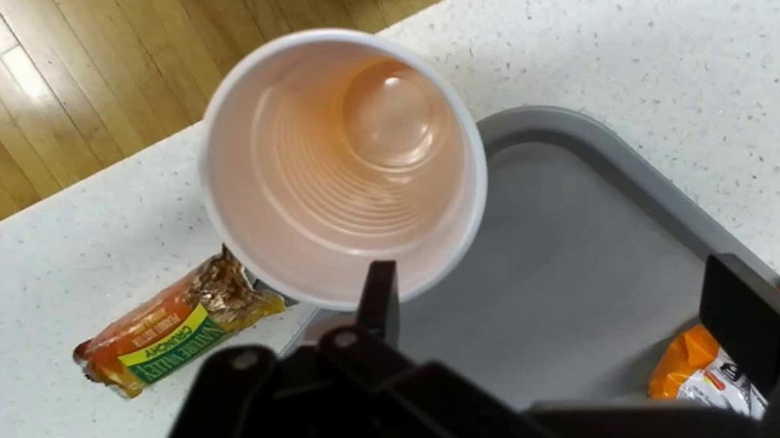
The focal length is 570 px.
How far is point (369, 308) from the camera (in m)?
0.13
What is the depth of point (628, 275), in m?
0.31
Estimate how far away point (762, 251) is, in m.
0.30
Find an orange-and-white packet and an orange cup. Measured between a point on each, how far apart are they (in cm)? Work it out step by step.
Orange-and-white packet: pixel (688, 362), depth ≈ 29.4 cm
Orange cup: pixel (314, 176), depth ≈ 24.3 cm
Offset across the image ≈ 20.4 cm
Depth offset = 29.4 - 24.3 = 5.1 cm
Distance = sqrt(offset across the image^2 + depth offset^2) = sqrt(20.4^2 + 5.1^2) = 21.0 cm
